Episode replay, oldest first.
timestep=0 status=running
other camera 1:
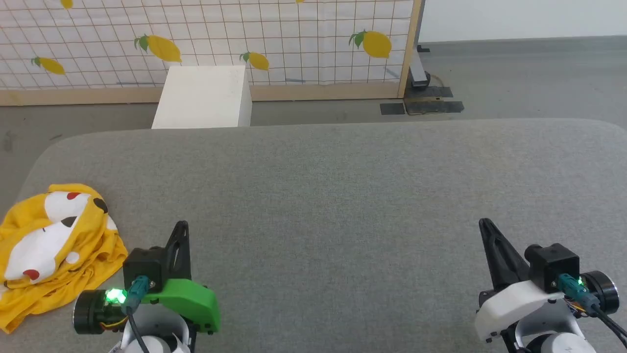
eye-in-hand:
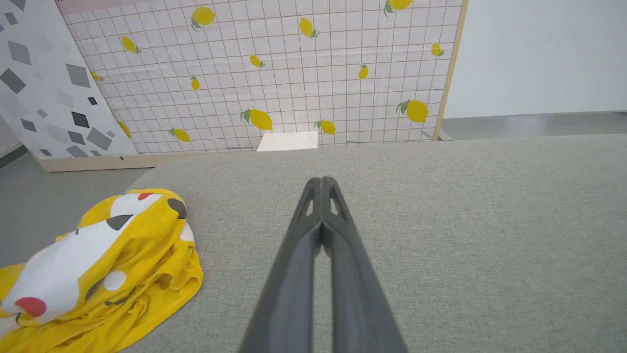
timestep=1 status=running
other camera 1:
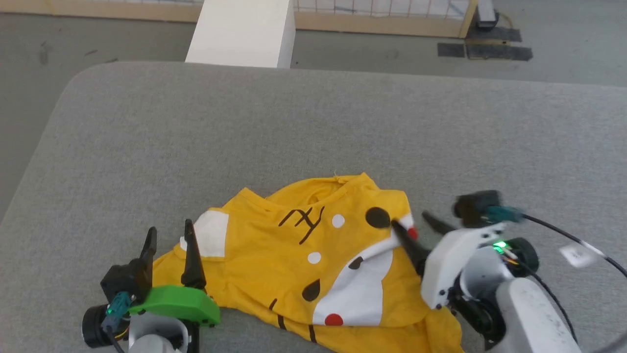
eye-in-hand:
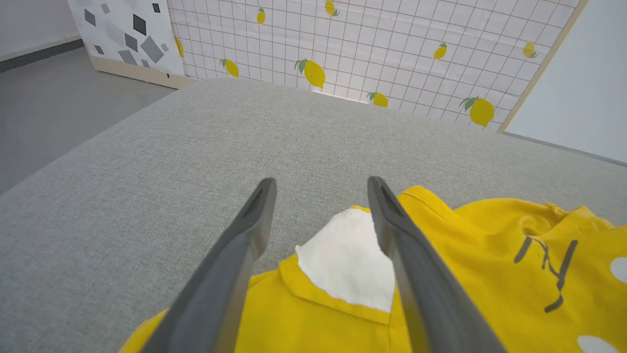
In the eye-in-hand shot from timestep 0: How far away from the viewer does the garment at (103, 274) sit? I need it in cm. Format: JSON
{"result_cm": 19.1}
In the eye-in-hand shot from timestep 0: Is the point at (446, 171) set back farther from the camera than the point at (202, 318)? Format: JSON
{"result": true}
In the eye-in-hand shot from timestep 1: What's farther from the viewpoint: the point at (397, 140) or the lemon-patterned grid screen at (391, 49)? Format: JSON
{"result": "lemon-patterned grid screen at (391, 49)"}
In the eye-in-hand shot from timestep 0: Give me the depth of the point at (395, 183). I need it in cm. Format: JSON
{"result_cm": 32.7}
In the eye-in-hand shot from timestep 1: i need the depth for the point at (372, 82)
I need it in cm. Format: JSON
{"result_cm": 84.7}
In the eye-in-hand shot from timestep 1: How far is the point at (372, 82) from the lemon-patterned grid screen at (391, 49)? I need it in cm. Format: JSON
{"result_cm": 12.3}
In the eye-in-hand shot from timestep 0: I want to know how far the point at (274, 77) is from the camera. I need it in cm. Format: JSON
{"result_cm": 83.8}
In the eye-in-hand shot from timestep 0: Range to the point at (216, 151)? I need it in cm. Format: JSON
{"result_cm": 101.8}
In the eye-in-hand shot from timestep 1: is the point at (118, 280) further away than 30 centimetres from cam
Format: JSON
{"result": false}
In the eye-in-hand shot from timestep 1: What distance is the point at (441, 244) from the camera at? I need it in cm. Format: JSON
{"result_cm": 16.8}
